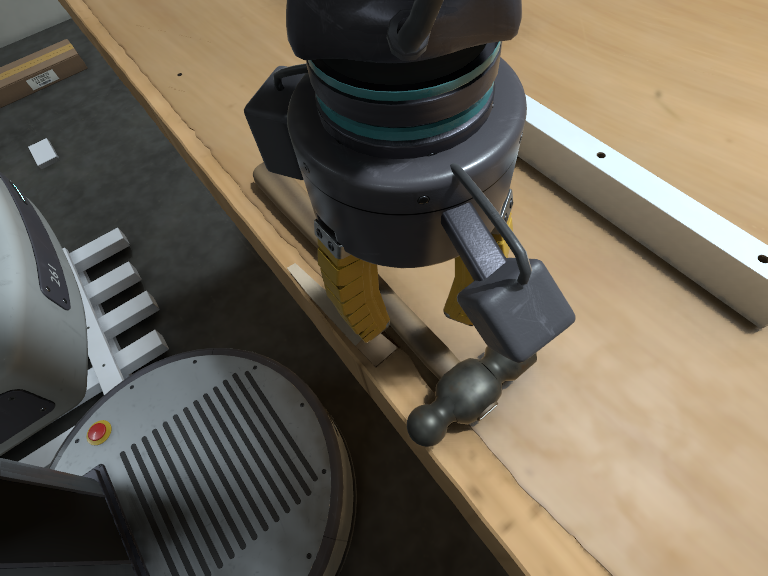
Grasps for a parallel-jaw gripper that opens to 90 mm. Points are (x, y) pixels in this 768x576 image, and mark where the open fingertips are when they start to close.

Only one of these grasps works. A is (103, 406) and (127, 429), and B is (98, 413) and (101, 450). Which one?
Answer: B

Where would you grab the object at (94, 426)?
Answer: [[89, 446], [107, 418]]

